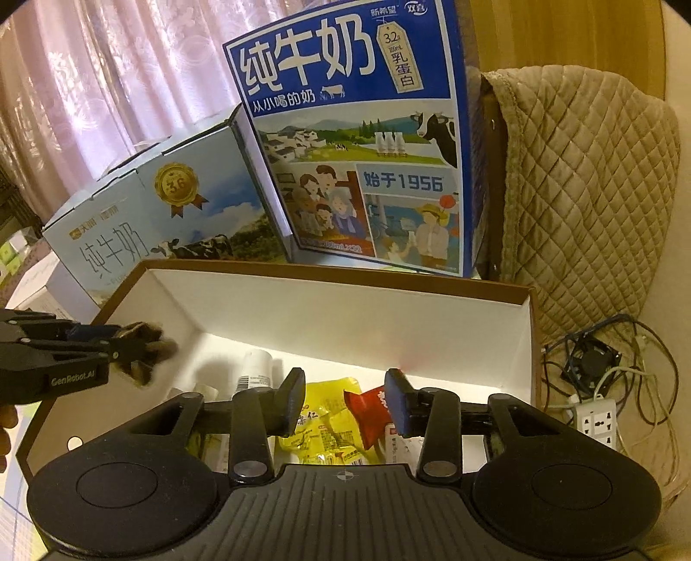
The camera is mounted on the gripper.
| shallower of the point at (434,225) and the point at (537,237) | the point at (434,225) |
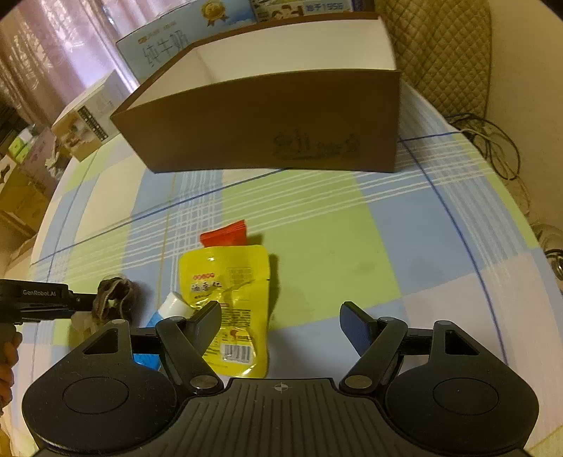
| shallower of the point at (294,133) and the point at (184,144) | the point at (294,133) |
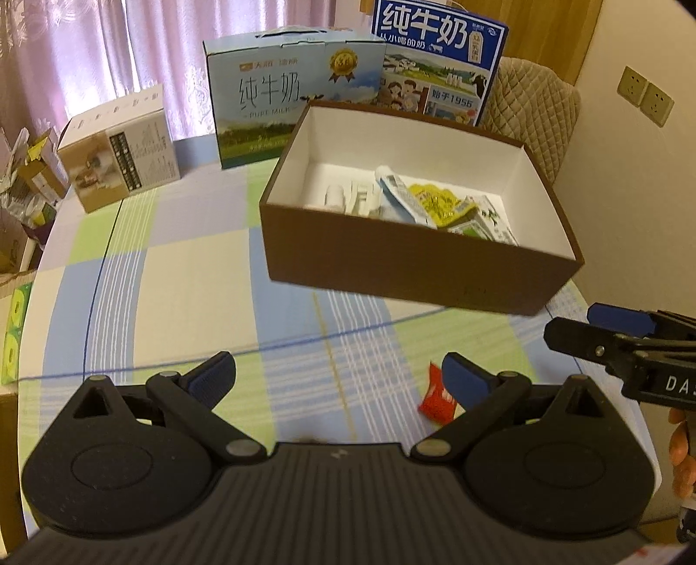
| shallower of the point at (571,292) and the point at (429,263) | the point at (429,263) |
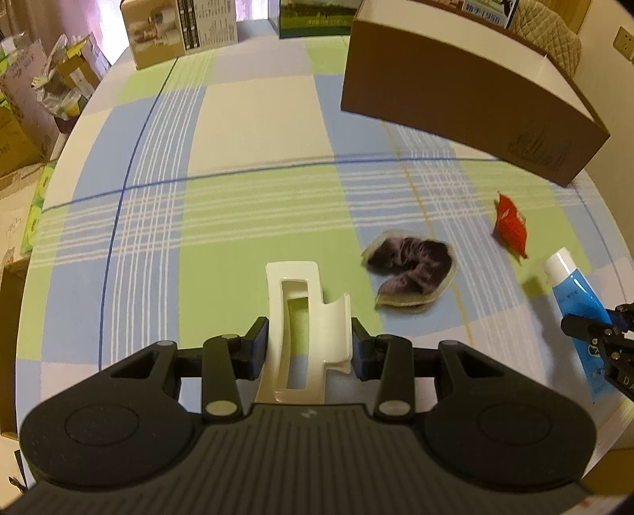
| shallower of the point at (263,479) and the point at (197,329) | the point at (263,479) |
